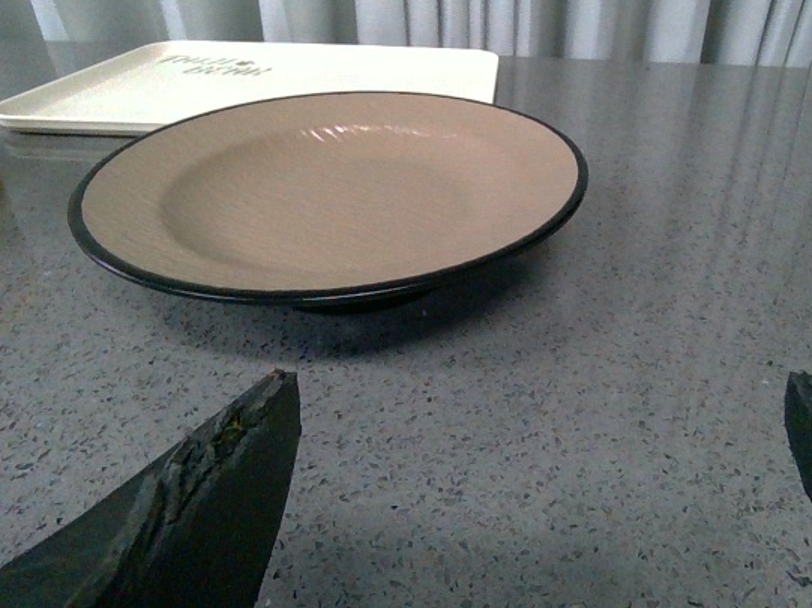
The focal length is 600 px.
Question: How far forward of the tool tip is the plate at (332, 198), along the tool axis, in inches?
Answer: About 8.3 inches.

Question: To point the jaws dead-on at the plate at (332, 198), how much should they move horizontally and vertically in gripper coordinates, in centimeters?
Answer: The gripper should go 8.7 centimeters left and 6.2 centimeters down.

